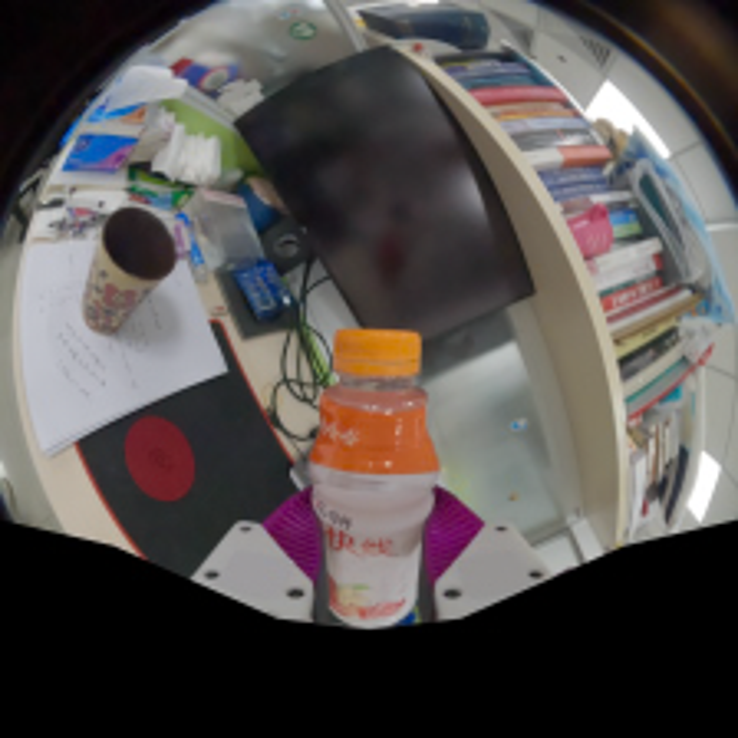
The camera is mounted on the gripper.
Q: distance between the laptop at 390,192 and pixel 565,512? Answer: 861 millimetres
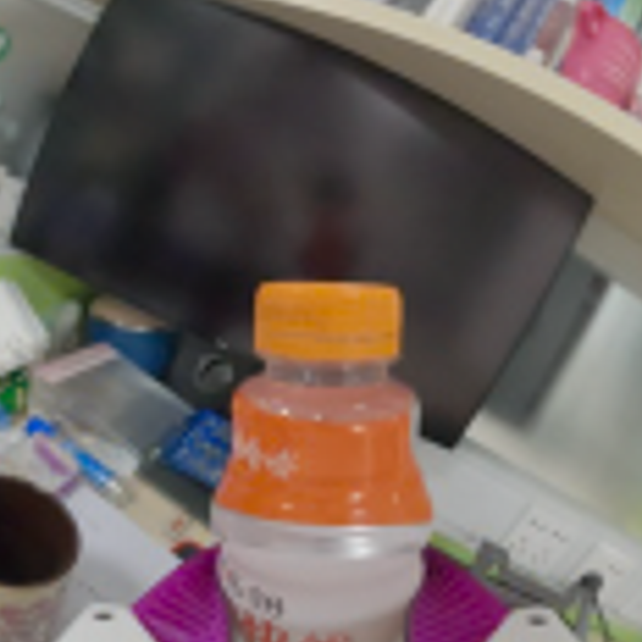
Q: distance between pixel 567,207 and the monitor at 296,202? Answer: 275 millimetres
